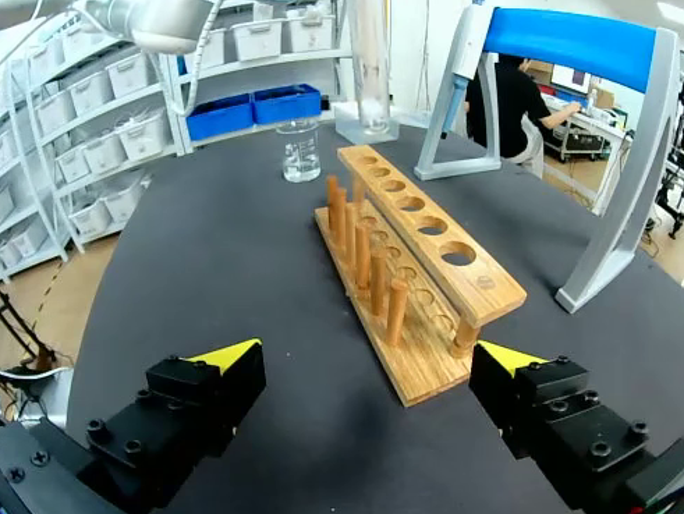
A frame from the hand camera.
more remote of the rack at x=420, y=252 and the pipette at x=464, y=49: the pipette
depth diff the point at x=250, y=74 - the point at x=605, y=130: 84.8cm
the point at x=576, y=422 vs the point at x=337, y=406 nearer: the point at x=576, y=422
the point at x=192, y=344 depth estimate: 22.1cm
depth order the point at x=209, y=128 vs the point at x=305, y=290 - farther: the point at x=209, y=128
distance the pipette at x=464, y=49 to the point at x=192, y=344: 42.2cm
